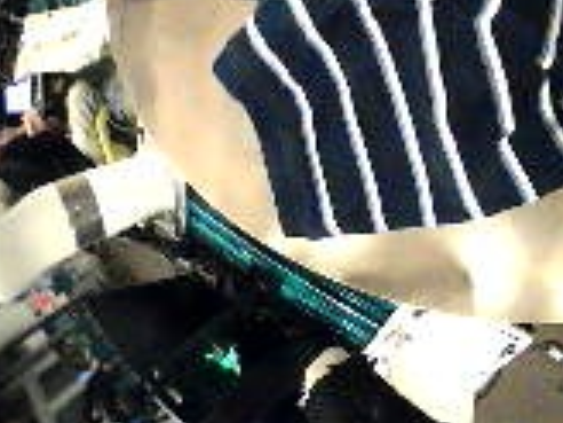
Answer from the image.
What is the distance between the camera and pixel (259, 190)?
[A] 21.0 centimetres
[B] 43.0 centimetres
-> A
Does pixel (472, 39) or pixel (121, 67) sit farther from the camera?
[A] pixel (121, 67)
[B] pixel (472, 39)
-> A
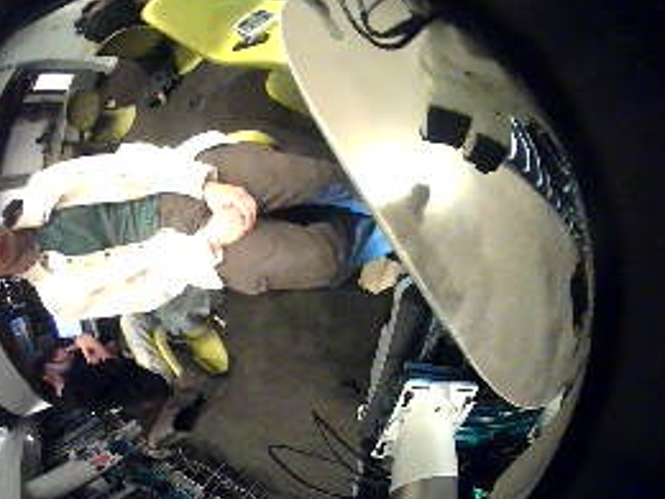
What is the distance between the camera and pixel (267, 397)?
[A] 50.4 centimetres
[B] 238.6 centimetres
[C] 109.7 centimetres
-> C
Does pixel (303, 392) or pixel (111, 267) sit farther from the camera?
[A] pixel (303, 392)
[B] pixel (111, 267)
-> A
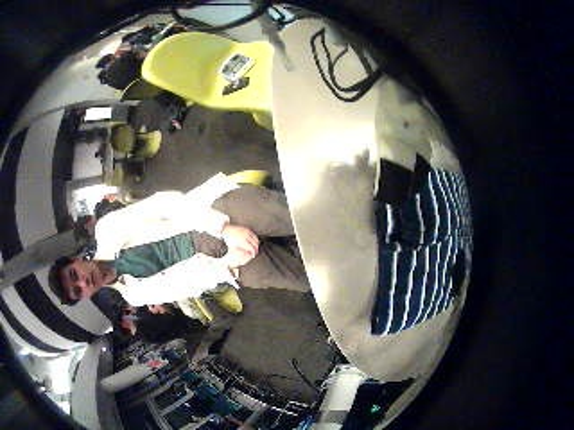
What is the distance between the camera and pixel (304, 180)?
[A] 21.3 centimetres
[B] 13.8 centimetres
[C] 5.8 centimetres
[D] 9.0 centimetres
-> B
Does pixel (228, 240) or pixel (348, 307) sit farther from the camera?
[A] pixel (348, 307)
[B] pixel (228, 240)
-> B
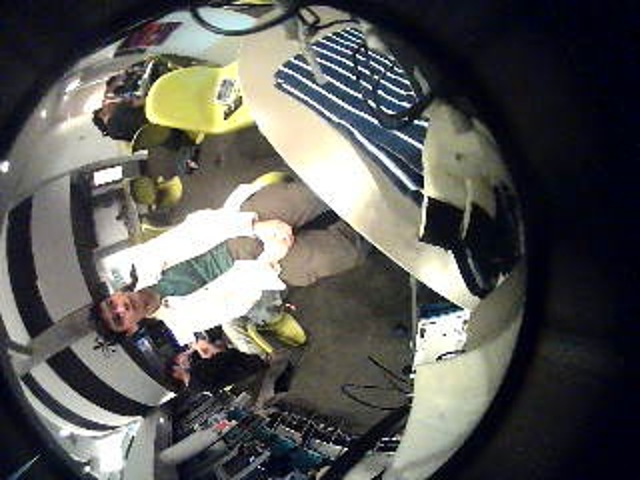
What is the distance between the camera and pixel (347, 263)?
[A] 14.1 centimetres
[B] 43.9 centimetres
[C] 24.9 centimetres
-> B
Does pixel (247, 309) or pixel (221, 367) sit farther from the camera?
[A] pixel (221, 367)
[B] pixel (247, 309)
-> A
